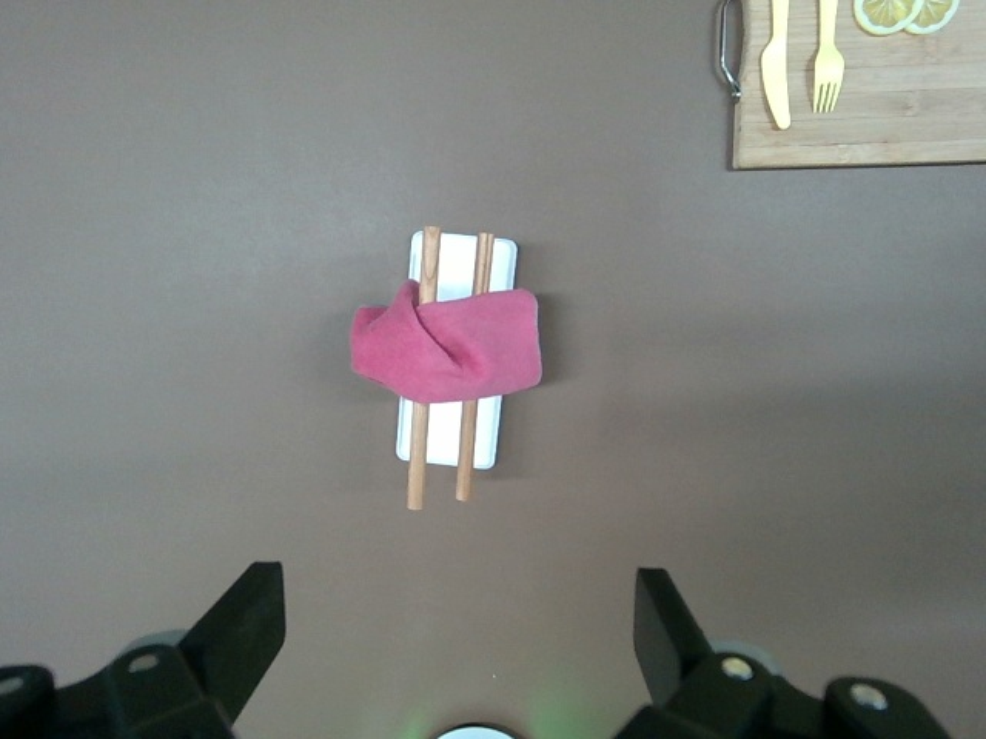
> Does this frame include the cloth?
yes
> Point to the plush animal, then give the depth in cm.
I'd need a view that shows the plush animal, and this one doesn't.
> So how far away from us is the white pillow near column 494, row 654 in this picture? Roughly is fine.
No white pillow in view, so I can't say.
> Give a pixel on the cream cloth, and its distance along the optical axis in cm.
The camera can't see the cream cloth from here.
